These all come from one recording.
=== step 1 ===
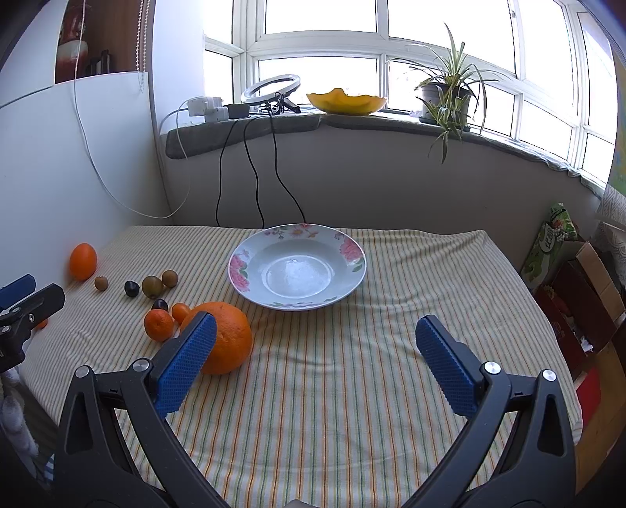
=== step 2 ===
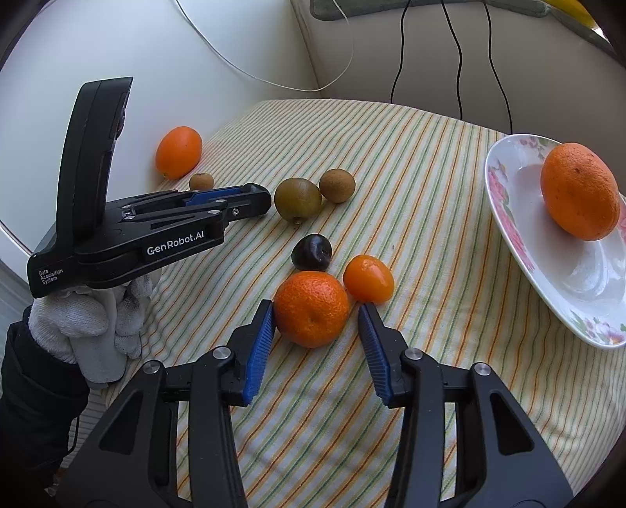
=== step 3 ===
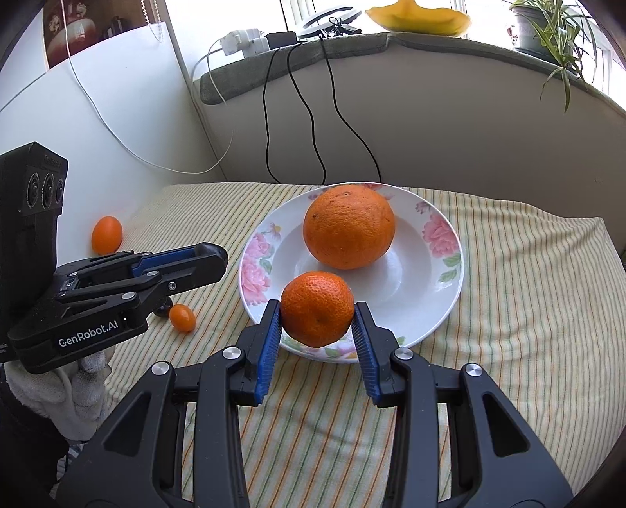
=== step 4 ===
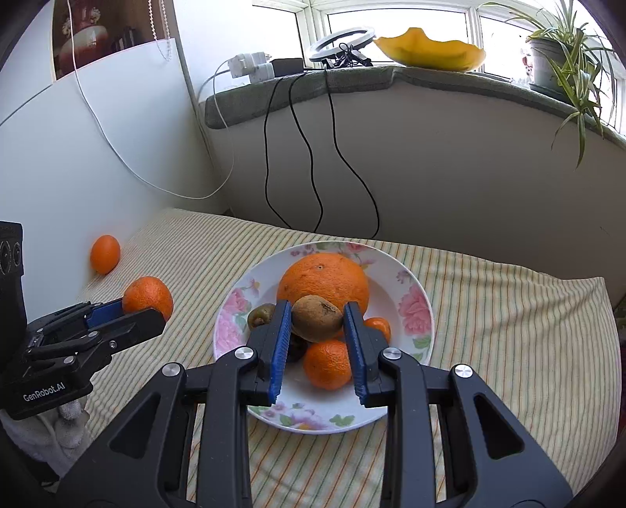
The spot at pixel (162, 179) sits 44.7 centimeters from the camera.
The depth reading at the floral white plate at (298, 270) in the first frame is 32.9 centimeters.
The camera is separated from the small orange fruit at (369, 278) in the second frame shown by 11.7 centimeters.
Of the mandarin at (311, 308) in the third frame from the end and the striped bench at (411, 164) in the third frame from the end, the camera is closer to the mandarin.
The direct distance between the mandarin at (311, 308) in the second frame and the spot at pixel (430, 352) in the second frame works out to 6.5 centimeters.
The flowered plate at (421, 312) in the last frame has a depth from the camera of 16.8 centimeters.
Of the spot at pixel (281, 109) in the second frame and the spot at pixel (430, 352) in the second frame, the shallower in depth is the spot at pixel (430, 352) in the second frame.
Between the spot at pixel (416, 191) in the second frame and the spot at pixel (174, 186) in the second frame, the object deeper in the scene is the spot at pixel (174, 186) in the second frame.
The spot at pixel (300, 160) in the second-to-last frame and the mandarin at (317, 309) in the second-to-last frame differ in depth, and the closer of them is the mandarin at (317, 309) in the second-to-last frame.
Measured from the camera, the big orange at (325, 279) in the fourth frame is 16.5 centimeters away.
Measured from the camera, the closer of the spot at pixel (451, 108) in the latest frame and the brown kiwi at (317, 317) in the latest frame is the brown kiwi at (317, 317) in the latest frame.
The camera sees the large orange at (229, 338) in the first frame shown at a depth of 18.4 centimeters.
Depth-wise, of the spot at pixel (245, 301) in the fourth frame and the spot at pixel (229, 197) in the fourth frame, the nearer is the spot at pixel (245, 301) in the fourth frame.
